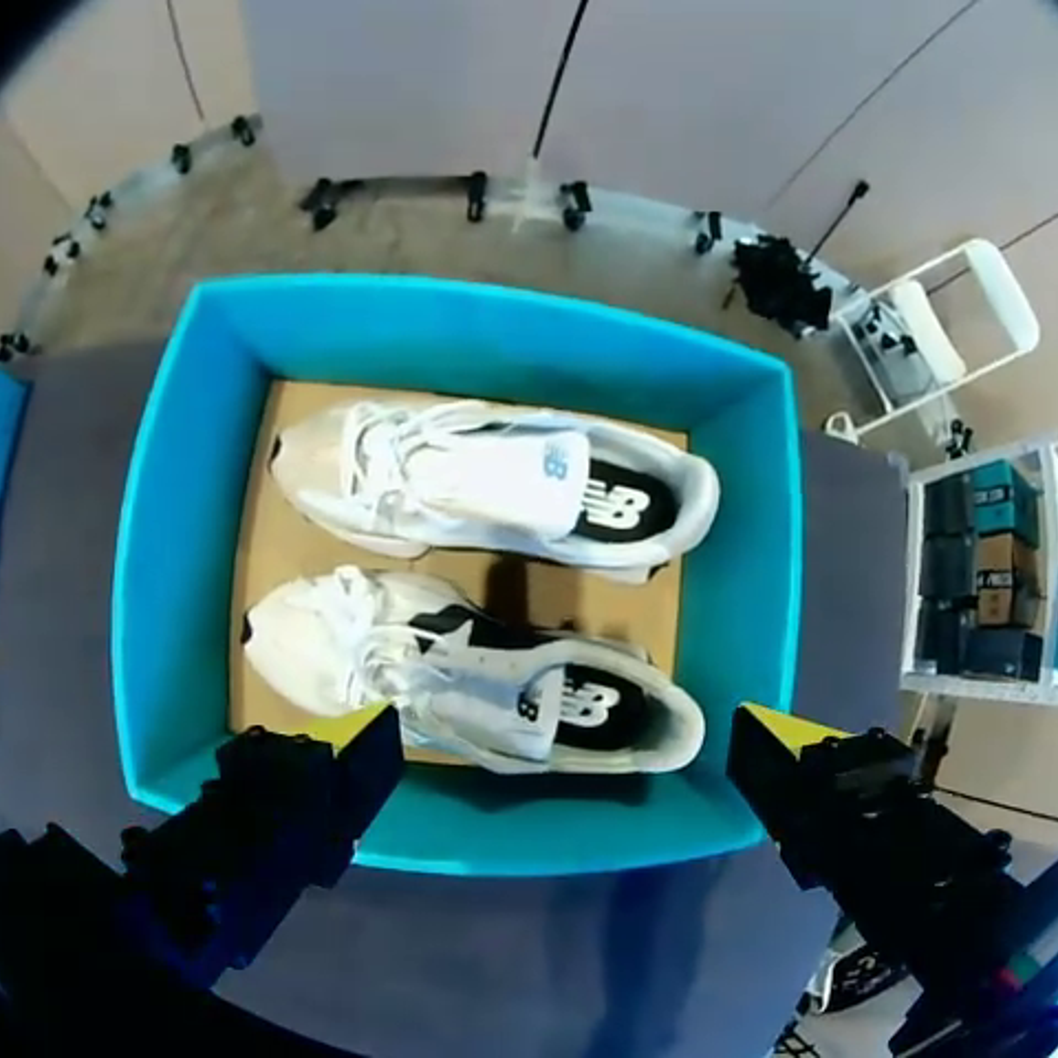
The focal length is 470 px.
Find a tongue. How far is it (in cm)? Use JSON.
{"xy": [510, 479], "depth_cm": 24.6}
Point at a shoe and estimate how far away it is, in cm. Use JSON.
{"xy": [501, 695], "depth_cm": 22.8}
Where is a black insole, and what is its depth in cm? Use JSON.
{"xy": [629, 505], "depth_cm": 31.5}
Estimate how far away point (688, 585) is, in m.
0.354
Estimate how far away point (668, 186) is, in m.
1.179
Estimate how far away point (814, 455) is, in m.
0.435
